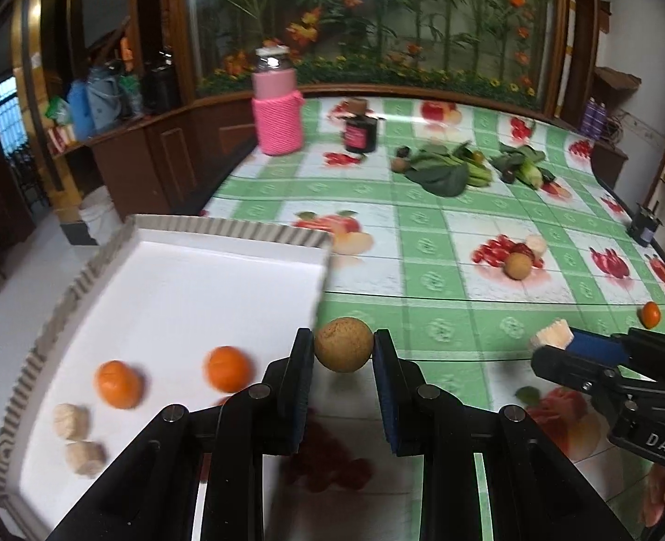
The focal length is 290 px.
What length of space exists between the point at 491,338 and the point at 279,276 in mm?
186

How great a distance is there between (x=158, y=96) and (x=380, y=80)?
104.1cm

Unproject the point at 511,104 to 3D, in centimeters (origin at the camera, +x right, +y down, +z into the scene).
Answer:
(88.1, -83.1, 104.8)

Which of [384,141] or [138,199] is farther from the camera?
[138,199]

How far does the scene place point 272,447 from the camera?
6.9 centimetres

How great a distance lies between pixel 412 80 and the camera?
41.51 inches

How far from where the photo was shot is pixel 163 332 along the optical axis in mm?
199

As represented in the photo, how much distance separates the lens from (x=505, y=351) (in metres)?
0.192

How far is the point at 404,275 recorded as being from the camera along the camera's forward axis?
0.835 ft

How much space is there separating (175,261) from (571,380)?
32.5cm

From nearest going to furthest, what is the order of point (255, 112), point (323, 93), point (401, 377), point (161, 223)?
point (401, 377) → point (161, 223) → point (255, 112) → point (323, 93)

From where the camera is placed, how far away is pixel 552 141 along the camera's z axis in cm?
47.6

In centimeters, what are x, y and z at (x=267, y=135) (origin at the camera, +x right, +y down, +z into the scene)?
(-10.9, -22.2, 42.8)

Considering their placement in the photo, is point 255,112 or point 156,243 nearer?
point 156,243

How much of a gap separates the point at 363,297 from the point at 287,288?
6.4cm

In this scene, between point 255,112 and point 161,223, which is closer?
point 161,223

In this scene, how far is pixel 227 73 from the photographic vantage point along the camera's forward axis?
1.052 meters

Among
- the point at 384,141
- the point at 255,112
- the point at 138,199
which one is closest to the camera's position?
the point at 255,112

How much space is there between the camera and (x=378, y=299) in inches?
9.33

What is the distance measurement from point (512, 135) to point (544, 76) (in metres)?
1.062

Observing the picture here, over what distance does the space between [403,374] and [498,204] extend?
1.147 ft

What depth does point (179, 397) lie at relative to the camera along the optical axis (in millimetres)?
164

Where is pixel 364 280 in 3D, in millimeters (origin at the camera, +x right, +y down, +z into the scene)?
(28, 9, 252)
